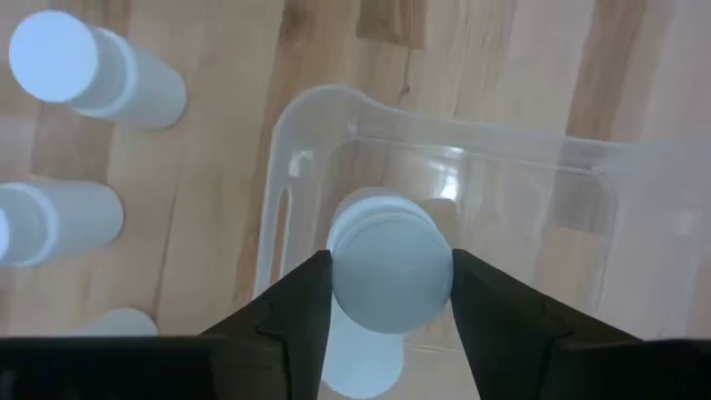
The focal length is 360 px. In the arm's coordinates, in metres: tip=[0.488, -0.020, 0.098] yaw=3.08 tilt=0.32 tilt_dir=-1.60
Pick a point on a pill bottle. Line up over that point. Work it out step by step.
Pill bottle: at (391, 272)
Going straight down, the gripper lands at: (390, 265)
Gap right in the image: about 0.000 m
Gap up in the image: about -0.001 m
Image right, in the arm's axes = (cos(yaw), sin(yaw)) = (cos(3.08), sin(3.08)) = (-0.998, 0.062)
Image up, in the arm's axes = (-sin(yaw), cos(yaw)) = (-0.062, -0.998)
Move = gap right * image right + gap up * image up = 0.000 * (-0.998, 0.062) + (-0.001) * (-0.062, -0.998) = (0.000, 0.001) m
New position = tip + move = (0.488, -0.020) + (0.000, 0.001) = (0.488, -0.019) m
Distance to move = sqrt(0.000^2 + 0.001^2) = 0.001 m
Lined up already (within 0.02 m)? 0.001 < 0.02, so yes
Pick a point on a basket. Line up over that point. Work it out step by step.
Basket: at (556, 156)
Going straight down, the gripper lands at: (390, 265)
Gap right in the image: about 0.106 m
Gap up in the image: about 0.043 m
Image right, in the arm's axes = (cos(yaw), sin(yaw)) = (cos(3.08), sin(3.08)) = (-0.998, 0.062)
Image up, in the arm's axes = (-sin(yaw), cos(yaw)) = (-0.062, -0.998)
Move = gap right * image right + gap up * image up = 0.106 * (-0.998, 0.062) + 0.043 * (-0.062, -0.998) = (-0.108, -0.036) m
New position = tip + move = (0.488, -0.020) + (-0.108, -0.036) = (0.380, -0.056) m
Distance to move = sqrt((-0.108)^2 + (-0.036)^2) = 0.114 m
Lined up already (within 0.02 m)? 0.114 >= 0.02, so no
